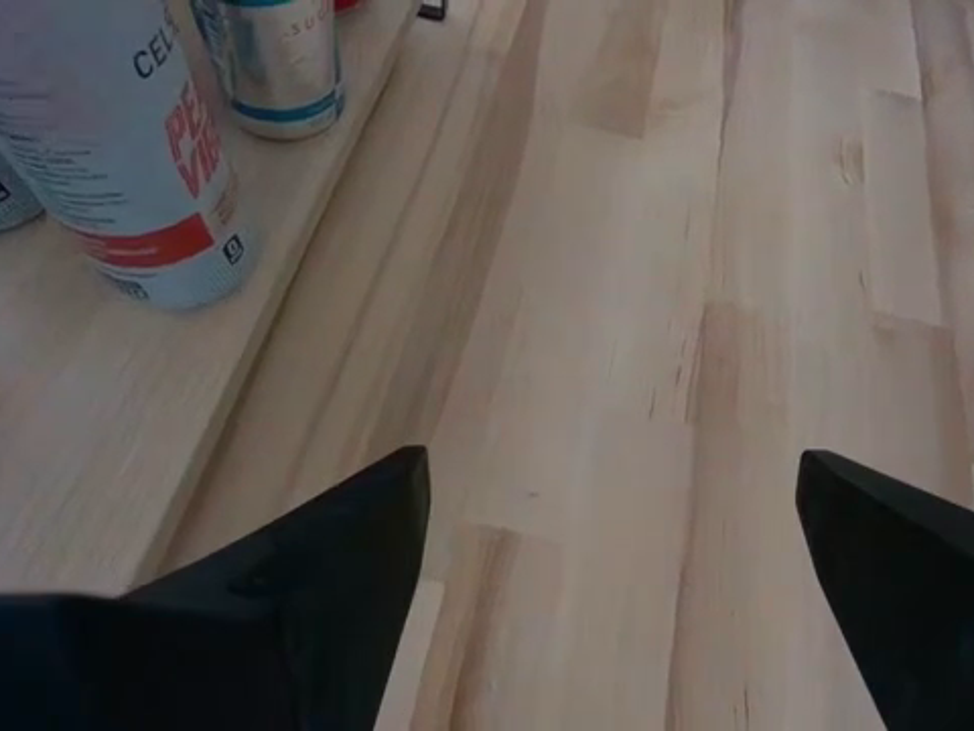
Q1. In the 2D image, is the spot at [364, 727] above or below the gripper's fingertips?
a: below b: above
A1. a

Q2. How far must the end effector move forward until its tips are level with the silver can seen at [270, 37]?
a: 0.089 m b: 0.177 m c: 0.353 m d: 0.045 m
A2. b

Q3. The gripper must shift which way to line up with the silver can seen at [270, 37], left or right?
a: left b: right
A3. a

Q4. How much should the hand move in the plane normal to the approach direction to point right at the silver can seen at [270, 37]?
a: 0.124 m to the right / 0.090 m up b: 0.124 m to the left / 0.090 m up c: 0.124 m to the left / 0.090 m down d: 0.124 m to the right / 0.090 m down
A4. b

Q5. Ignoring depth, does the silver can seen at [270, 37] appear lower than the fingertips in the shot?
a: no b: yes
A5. a

